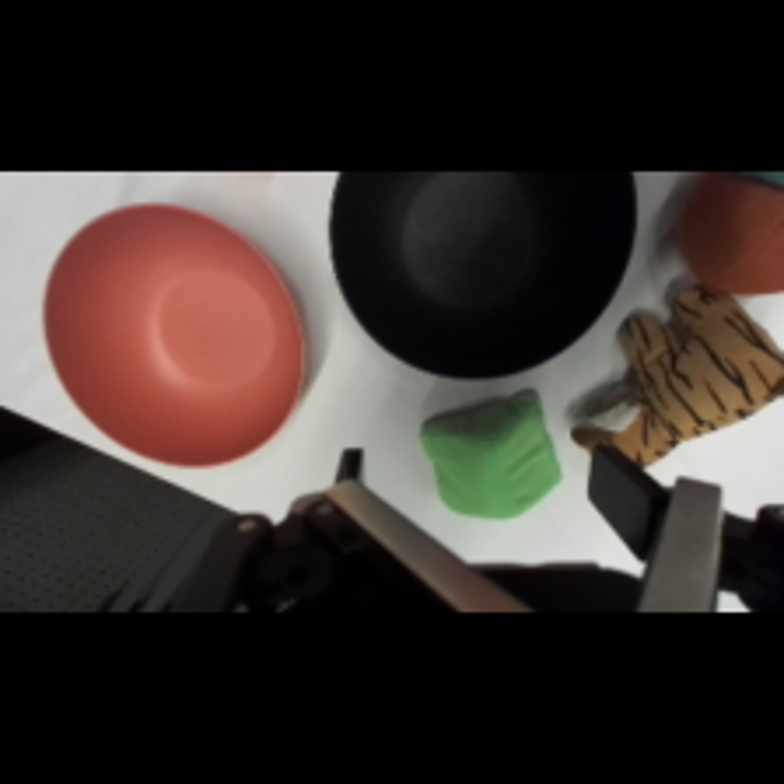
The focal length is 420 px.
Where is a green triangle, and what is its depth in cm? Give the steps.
Pixel: (495, 453)
Edges: (434, 477), (552, 442)
Size in pixels = √((552 − 434)² + (477 − 442)²) = 123 px
Physical size ≈ 9.4 cm
Distance = focal length × physical size ÷ size in pixels = 420 × 9.4 ÷ 123 = 32.1 cm
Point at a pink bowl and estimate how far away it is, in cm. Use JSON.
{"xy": [176, 334], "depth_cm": 33.5}
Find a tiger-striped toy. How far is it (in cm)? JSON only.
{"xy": [701, 376], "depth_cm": 26.3}
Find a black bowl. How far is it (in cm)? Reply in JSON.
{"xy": [481, 264], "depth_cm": 30.6}
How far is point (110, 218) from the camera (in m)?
0.26
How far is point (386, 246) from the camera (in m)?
0.30
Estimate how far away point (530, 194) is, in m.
0.29
